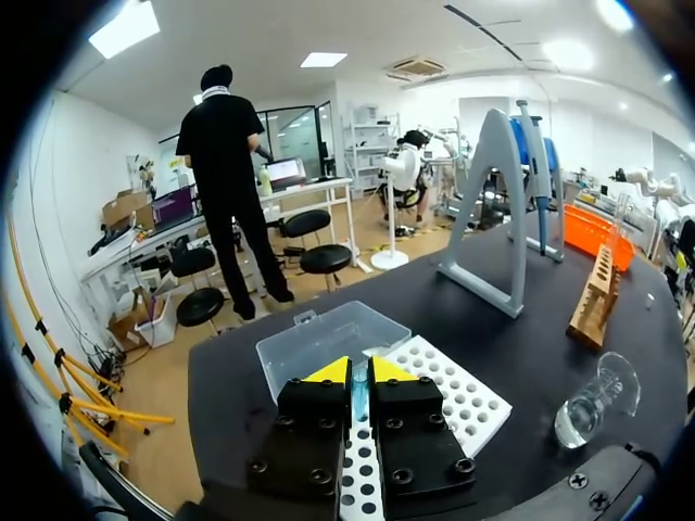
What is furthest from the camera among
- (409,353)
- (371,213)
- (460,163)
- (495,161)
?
(371,213)

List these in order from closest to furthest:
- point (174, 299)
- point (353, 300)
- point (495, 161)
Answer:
point (495, 161) < point (353, 300) < point (174, 299)

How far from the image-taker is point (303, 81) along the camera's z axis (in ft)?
11.00

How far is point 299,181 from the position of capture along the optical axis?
5.672 feet

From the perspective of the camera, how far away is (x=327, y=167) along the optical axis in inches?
211.42

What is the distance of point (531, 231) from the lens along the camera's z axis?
1.750 ft

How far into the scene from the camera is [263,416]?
0.615 ft

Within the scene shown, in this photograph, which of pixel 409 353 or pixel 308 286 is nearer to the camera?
pixel 409 353

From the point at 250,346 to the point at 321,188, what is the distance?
1433mm

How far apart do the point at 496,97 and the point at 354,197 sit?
4.40m

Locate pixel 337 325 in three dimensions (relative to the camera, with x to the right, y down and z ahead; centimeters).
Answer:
(-2.4, 6.2, 26.2)

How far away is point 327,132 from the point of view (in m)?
4.92

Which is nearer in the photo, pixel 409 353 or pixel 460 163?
pixel 409 353

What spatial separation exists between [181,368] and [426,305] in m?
1.53

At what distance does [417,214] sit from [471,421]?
2715 mm

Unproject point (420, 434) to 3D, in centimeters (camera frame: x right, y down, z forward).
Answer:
(2.1, 5.4, 6.0)

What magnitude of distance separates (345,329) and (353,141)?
4.54 metres

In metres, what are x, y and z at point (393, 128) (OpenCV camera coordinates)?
(0.781, -3.175, 4.360)

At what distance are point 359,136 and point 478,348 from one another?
4.84 meters

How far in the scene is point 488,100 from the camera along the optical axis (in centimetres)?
378.9

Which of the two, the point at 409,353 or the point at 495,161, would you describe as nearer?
the point at 409,353

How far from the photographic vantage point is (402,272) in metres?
0.40

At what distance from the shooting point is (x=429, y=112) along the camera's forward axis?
179.35 inches
